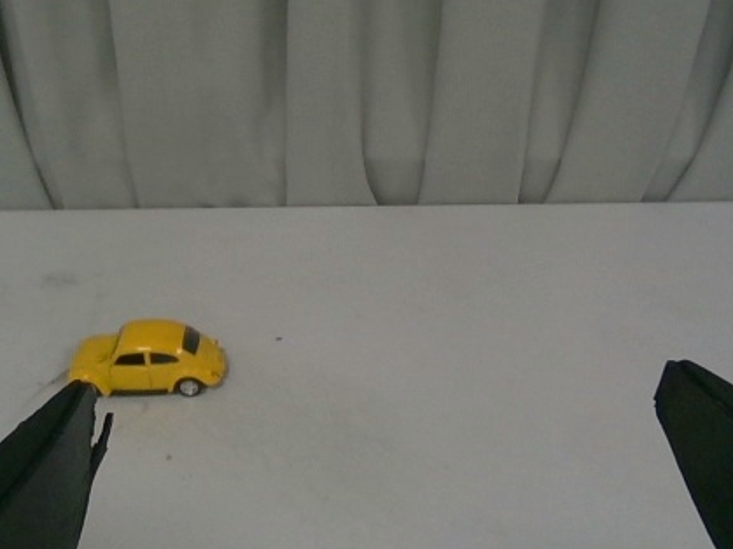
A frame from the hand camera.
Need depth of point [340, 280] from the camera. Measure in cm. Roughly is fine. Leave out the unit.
61
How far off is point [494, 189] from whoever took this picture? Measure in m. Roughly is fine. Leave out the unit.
0.67
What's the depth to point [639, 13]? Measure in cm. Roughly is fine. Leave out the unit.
58
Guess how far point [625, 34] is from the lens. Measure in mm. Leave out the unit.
587
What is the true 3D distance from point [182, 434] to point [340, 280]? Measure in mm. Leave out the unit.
217
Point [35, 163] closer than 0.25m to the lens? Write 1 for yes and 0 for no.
0
